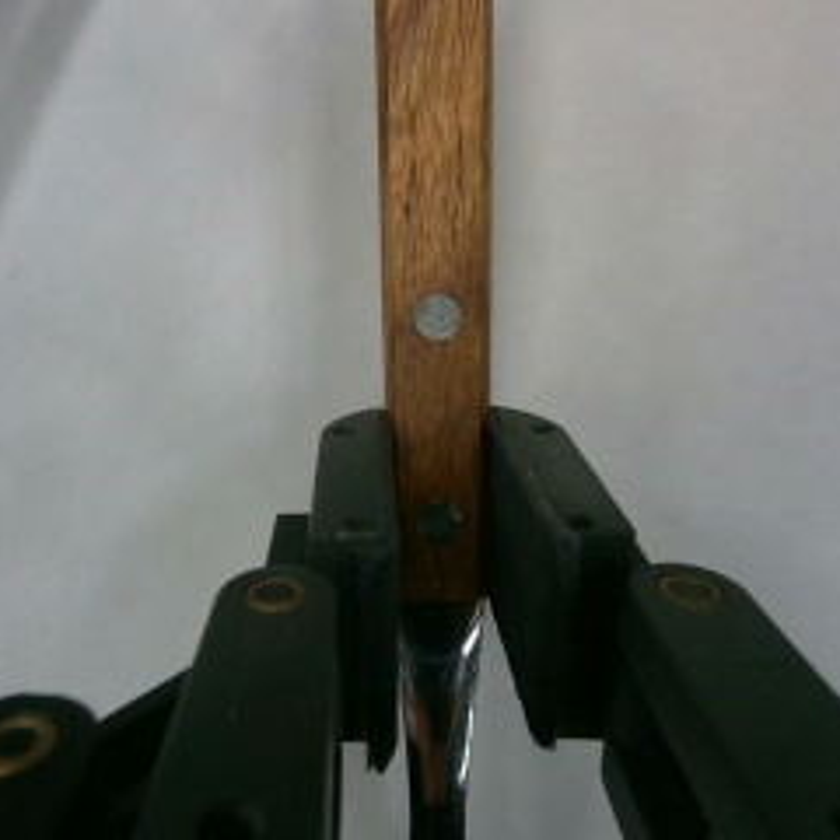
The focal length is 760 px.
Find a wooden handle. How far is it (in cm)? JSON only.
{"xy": [449, 463], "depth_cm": 8.8}
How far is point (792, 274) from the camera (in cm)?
12.6
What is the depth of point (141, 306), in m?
0.127
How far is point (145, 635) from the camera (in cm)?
12.2
